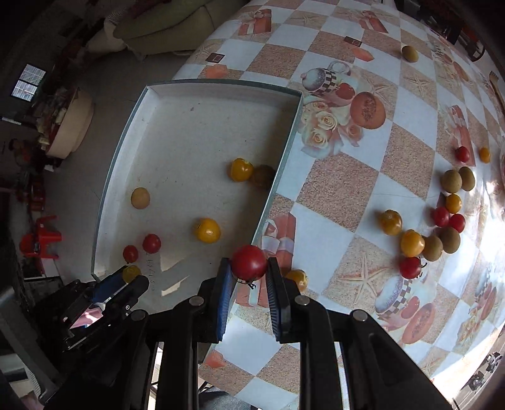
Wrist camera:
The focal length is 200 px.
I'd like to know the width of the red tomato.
About 2.2 centimetres.
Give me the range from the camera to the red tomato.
About 10.7 centimetres.
